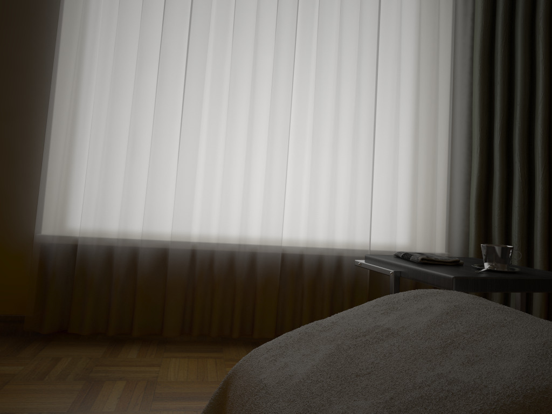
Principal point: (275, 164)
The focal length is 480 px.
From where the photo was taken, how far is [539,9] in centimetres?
234

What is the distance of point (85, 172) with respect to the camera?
2.29 meters

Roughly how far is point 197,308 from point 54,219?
781mm

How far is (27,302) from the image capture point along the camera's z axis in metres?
2.18

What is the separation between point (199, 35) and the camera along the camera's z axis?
93.2 inches

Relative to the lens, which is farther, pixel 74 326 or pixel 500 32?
pixel 500 32

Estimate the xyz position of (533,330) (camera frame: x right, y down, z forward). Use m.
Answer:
(0.42, 0.27, 0.78)

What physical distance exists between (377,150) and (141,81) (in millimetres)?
1250

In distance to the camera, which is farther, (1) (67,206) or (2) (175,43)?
(2) (175,43)

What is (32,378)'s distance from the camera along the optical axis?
1.74 meters

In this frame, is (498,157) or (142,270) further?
(498,157)

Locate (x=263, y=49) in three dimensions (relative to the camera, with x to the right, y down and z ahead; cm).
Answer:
(-6, -59, 244)

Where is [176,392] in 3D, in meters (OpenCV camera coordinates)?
(-0.36, 0.81, 1.70)

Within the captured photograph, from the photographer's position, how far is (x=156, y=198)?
2288mm

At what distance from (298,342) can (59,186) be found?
1.63 meters

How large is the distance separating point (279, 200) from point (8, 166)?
1311 mm

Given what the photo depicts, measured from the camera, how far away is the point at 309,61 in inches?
97.0

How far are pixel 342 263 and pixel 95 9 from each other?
175cm

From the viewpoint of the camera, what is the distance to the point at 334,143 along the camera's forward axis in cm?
243

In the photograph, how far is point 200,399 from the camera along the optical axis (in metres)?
1.65

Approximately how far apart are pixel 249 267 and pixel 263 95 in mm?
871
